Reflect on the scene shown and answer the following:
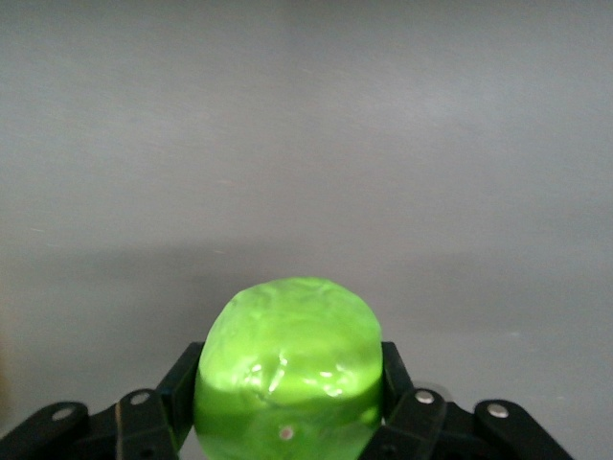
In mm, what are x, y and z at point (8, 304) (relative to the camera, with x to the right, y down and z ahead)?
(-282, 68, 345)

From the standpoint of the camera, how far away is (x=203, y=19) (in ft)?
0.979

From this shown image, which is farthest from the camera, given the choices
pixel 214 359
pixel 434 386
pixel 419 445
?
pixel 434 386

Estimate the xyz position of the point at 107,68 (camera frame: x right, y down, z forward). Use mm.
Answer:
(-167, -135, 305)

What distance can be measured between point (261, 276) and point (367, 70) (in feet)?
0.658

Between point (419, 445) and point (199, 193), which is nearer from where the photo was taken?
point (419, 445)

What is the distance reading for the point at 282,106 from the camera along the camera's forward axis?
0.311 m

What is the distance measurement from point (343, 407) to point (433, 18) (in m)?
0.302

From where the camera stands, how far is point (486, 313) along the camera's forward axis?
0.348 m

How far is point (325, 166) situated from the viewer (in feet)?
1.053

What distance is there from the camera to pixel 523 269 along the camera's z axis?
13.37 inches

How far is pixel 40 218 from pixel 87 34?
16.3 centimetres

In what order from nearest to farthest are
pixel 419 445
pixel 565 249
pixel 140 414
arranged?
pixel 419 445 → pixel 140 414 → pixel 565 249

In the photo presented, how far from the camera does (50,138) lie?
1.035 ft

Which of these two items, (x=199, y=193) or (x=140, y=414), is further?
(x=199, y=193)

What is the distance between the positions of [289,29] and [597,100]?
26.6cm

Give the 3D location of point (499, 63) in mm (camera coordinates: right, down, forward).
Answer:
(159, -140, 306)

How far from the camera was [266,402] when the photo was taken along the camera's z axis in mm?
131

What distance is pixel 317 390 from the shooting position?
133 mm

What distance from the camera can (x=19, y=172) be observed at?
321 mm

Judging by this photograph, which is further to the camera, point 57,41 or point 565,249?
point 565,249

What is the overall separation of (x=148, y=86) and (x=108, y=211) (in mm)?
114

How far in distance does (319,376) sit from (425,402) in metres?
0.041
